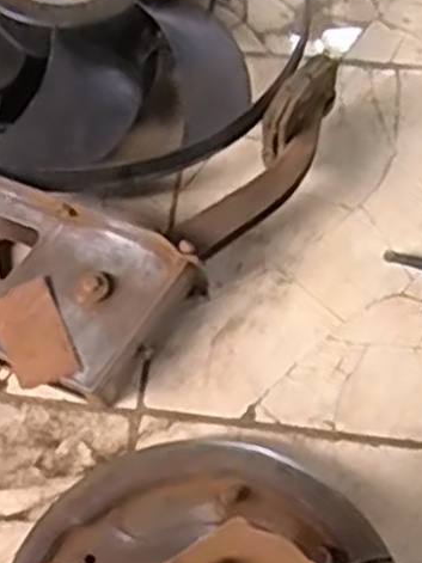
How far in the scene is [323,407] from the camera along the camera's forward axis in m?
0.748

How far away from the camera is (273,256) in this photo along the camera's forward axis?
0.815 metres

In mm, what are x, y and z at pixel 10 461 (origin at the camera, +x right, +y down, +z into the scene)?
(-165, 148, 721)

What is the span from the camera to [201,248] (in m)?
0.745

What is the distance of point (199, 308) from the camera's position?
78.7 cm

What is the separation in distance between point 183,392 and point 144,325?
73 mm

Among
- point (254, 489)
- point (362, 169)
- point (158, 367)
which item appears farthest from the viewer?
point (362, 169)

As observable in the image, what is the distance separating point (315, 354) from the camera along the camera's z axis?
77.3 centimetres

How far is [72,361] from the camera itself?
0.702 meters

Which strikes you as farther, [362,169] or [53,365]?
[362,169]

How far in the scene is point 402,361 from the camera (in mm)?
768

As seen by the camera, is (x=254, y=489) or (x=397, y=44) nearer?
(x=254, y=489)

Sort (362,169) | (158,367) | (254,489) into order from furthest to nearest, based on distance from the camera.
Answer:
(362,169) > (158,367) > (254,489)

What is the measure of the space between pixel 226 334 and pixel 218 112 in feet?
0.625

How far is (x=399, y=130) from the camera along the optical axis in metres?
0.879

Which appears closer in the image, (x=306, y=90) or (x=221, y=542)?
(x=221, y=542)

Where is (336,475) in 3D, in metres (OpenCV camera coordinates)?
(0.102, 0.157, 0.716)

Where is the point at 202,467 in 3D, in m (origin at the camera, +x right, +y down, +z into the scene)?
(-0.006, 0.144, 0.682)

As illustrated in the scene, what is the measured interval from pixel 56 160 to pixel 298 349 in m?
0.260

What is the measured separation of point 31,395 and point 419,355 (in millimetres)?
332

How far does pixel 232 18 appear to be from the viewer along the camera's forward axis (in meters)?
0.948

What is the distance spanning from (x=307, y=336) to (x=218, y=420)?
110 mm

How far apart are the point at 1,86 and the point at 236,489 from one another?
0.411 m
